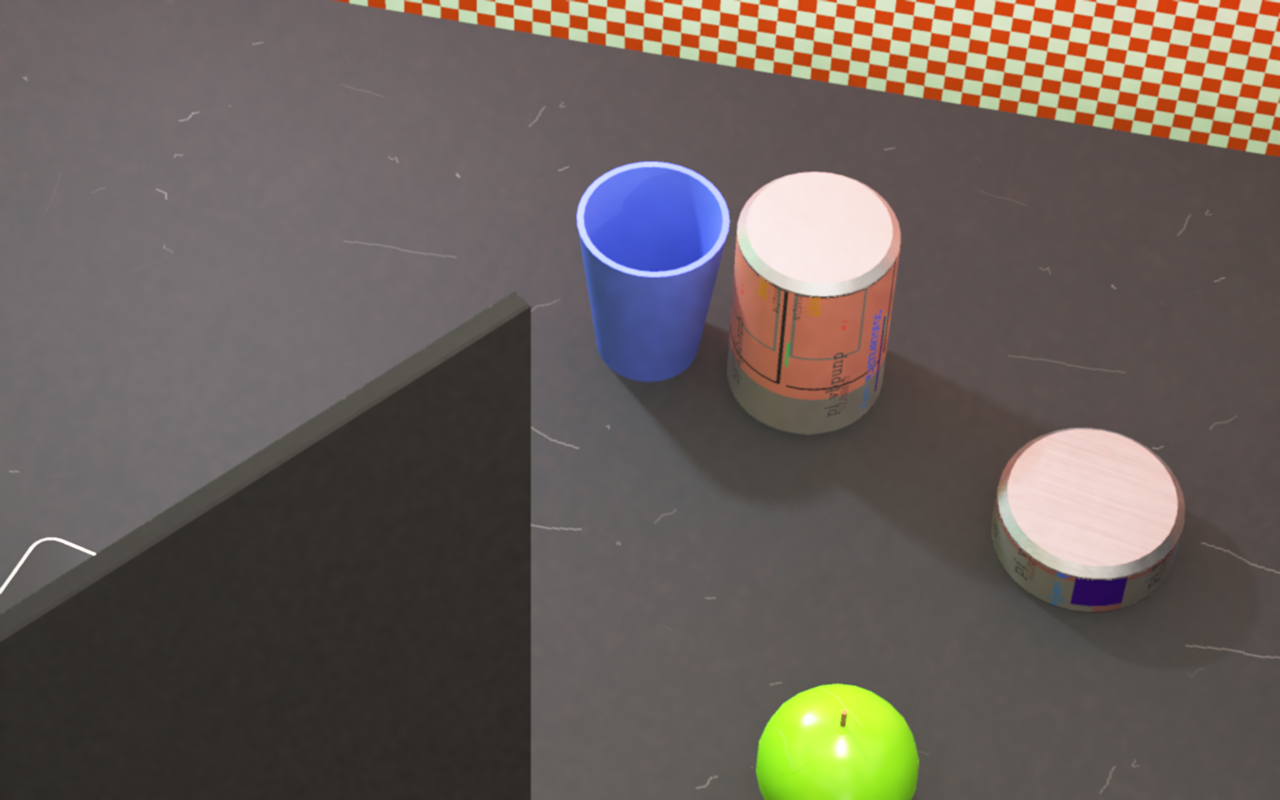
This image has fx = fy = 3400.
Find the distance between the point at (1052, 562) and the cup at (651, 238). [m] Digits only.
0.25
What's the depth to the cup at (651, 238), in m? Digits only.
1.62
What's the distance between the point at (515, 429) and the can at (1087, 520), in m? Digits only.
0.51
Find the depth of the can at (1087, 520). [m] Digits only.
1.53
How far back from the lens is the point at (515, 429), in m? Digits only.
1.09
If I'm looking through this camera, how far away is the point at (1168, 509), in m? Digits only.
1.54
